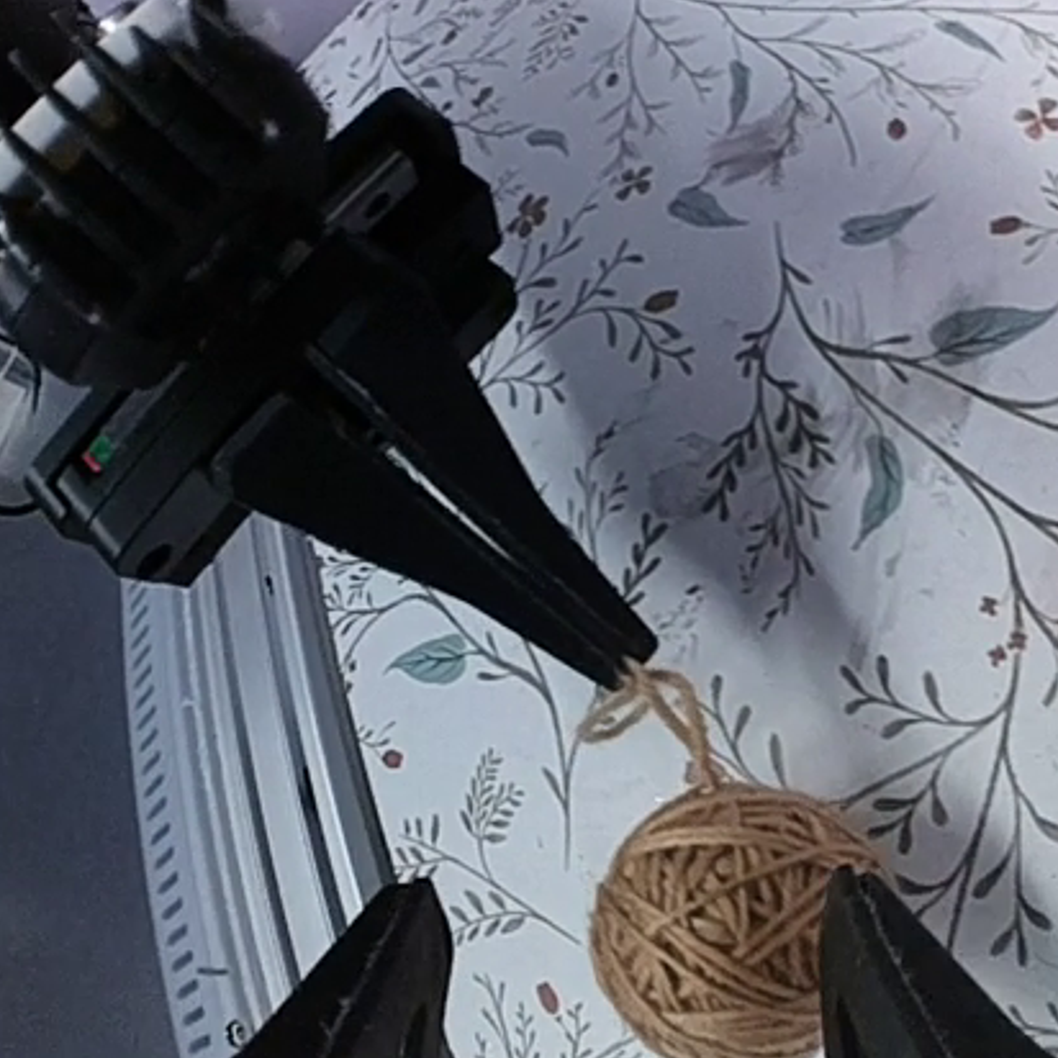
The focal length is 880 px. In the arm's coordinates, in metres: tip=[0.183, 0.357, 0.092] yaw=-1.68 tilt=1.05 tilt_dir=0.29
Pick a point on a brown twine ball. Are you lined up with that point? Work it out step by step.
Brown twine ball: pixel (707, 912)
Spot straight below the gripper: (757, 911)
Gap right in the picture ≈ -0.008 m
Gap up in the picture ≈ 0.000 m
Picture right, in the arm's axes = (cos(yaw), sin(yaw)) = (cos(-1.68), sin(-1.68)) = (-0.109, -0.994)
Picture up, in the arm's axes = (-sin(yaw), cos(yaw)) = (0.994, -0.109)
Move = gap right * picture right + gap up * picture up = -0.008 * (-0.109, -0.994) + 0.000 * (0.994, -0.109) = (0.001, 0.008) m
New position = tip + move = (0.183, 0.357) + (0.001, 0.008) = (0.184, 0.365) m
Length of the move = sqrt(0.001^2 + 0.008^2) = 0.008 m
Lined up (within 0.02 m)? 0.008 < 0.02, so yes
